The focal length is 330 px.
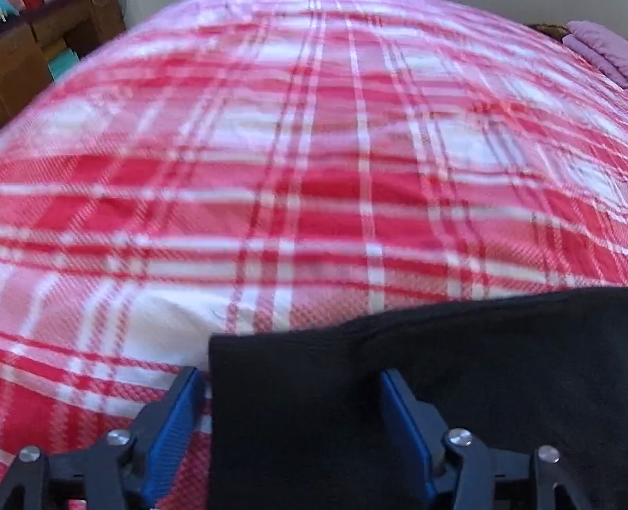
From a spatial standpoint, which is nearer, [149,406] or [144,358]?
[149,406]

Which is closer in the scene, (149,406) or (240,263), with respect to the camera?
(149,406)

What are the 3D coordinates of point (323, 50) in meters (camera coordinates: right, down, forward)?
(0.015, -0.233, 0.319)

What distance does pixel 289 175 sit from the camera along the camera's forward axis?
18.3 cm

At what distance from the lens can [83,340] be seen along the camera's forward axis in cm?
11.1

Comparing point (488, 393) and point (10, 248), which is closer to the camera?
point (488, 393)

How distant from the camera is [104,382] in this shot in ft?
0.34

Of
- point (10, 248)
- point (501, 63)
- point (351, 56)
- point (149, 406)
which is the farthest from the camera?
point (501, 63)

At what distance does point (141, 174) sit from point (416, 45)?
390mm

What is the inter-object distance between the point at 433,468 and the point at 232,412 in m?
0.07

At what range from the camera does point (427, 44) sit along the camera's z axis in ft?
1.23

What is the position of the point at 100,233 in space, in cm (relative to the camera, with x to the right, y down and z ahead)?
(-11.2, -1.4, 14.6)

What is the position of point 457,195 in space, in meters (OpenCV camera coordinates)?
(0.087, -0.037, 0.182)

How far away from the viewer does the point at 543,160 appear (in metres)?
0.22

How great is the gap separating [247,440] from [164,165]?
16.5 cm

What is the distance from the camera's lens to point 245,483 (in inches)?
3.37

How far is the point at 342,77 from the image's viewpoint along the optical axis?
0.893 feet

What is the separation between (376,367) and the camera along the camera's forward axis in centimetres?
11.1

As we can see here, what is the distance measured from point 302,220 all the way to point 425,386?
0.317ft

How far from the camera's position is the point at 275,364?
0.357 feet

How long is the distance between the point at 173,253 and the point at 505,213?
0.19 m

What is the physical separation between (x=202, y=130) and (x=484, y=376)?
0.22 metres

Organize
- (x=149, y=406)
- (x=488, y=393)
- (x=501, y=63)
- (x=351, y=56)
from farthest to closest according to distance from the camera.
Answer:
(x=501, y=63)
(x=351, y=56)
(x=488, y=393)
(x=149, y=406)
